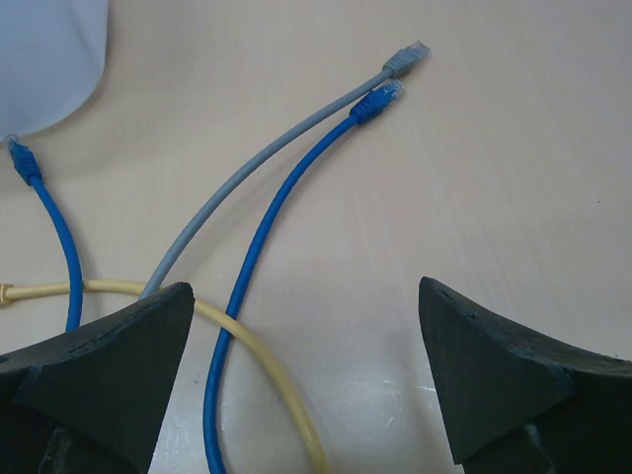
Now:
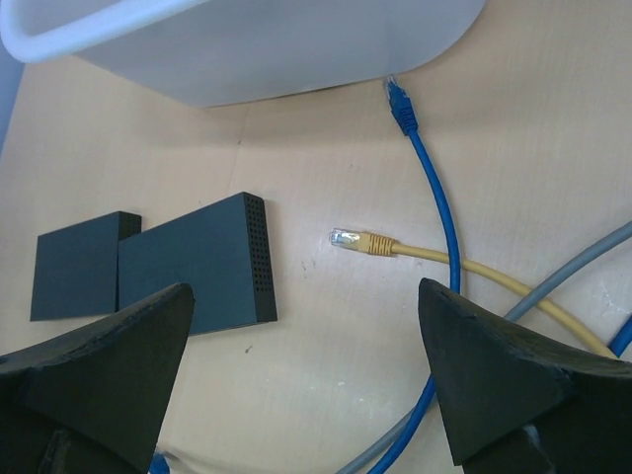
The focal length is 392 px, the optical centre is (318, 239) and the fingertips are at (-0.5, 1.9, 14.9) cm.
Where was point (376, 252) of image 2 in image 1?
out of view
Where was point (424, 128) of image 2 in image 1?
[50, 179]
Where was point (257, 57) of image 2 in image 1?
out of view
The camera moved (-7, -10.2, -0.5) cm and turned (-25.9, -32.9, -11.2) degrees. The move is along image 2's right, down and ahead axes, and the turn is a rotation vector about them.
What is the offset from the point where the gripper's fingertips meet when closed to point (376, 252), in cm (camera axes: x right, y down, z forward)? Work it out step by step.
In image 1: out of view, so can't triangulate
Estimated depth: about 25.2 cm
Right of the camera = (x - centre x) * depth / focal length = (376 - 318) * 25.2 / 392 = 3.7 cm
Down from the camera = (y - centre y) * depth / focal length = (252 - 239) * 25.2 / 392 = 0.8 cm
From the fingertips = (right, down, depth) - fingertips = (3.7, 0.8, 25.2) - (-0.5, 1.9, 14.9) = (4.2, -1.1, 10.3) cm
Between the fingers? no
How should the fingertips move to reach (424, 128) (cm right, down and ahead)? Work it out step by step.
In image 1: (50, 179)
Lens distortion: small
Corrected for the turn = (50, 179) rotated by (25.9, 32.9, 11.2) degrees = (321, -34)
Parallax in y = -34 - 128 = -162 px
Pixels from centre = -34 - 239 = -273 px
Depth = (focal length * move down - pixels from centre * move ahead) / parallax = (392 * (-10.2) - (-273) * (-0.5)) / (-162) = (-3998.4 - 136.5) / (-162) = -4134.9 / (-162) = 25.5 cm
Right of the camera: about 7.0 cm
Down from the camera: about -7.4 cm
From the fingertips = (right, down, depth) - fingertips = (7.0, -7.4, 25.5) - (-0.5, 1.9, 14.9) = (7.5, -9.3, 10.6) cm
Between the fingers? no
